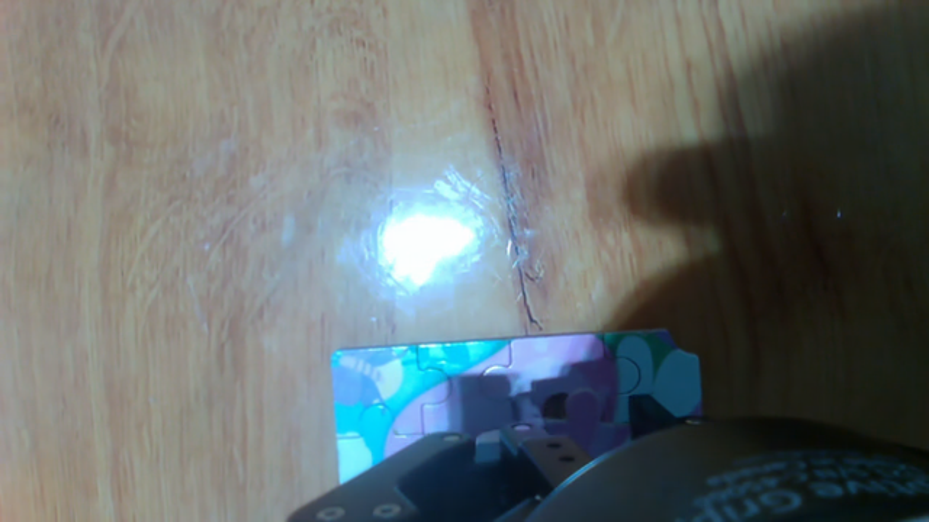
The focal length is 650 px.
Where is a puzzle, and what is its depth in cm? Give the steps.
Pixel: (556, 383)
Edge pixels: (336, 416), (700, 390)
Span in pixels = √((700 - 336)² + (416 - 390)²) = 365 px
Real span ≈ 12.0 cm
Depth = focal length × real span / span in pixels = 650 × 12.0 / 365 = 21.4 cm
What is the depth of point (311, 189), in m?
0.222
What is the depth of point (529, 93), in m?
0.215
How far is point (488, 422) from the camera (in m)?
0.219
